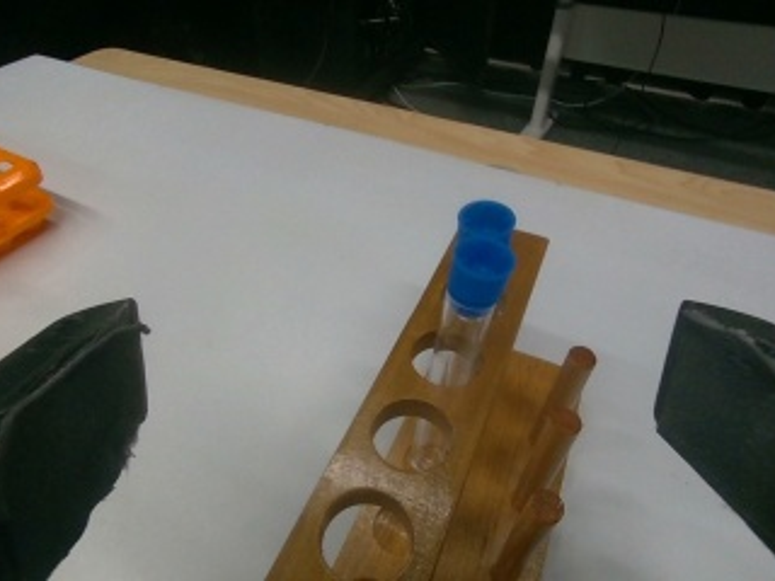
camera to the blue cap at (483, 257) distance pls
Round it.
Close to 0.14 metres.
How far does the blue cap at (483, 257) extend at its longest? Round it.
It's 0.02 metres long.
